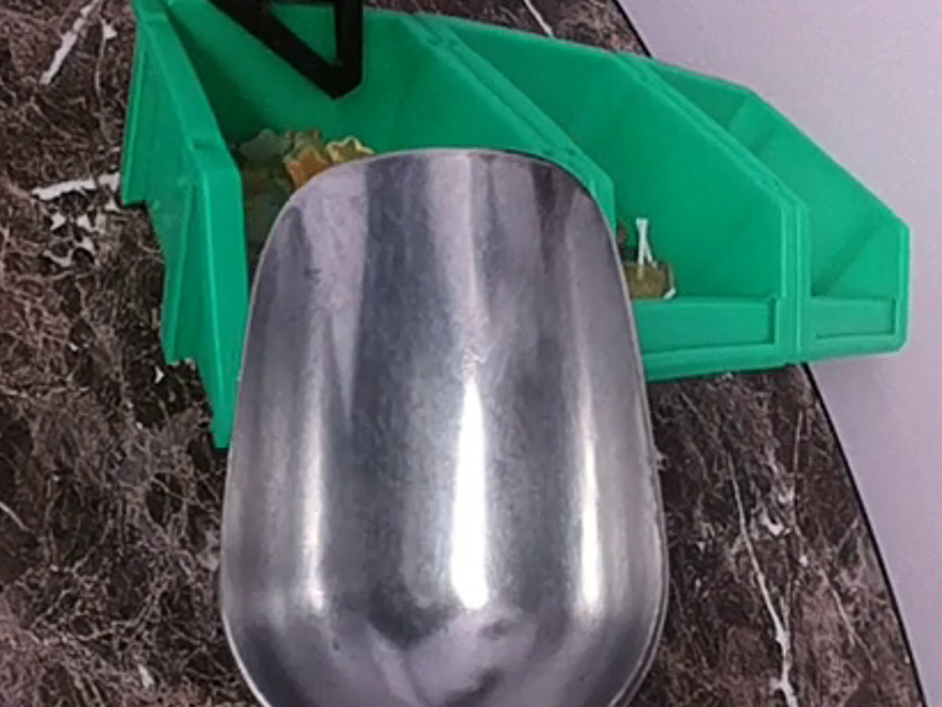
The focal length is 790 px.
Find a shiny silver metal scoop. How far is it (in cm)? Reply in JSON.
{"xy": [442, 547], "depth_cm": 8.5}
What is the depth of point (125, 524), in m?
0.275
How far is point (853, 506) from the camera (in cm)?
50.3
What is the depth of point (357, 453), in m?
0.090
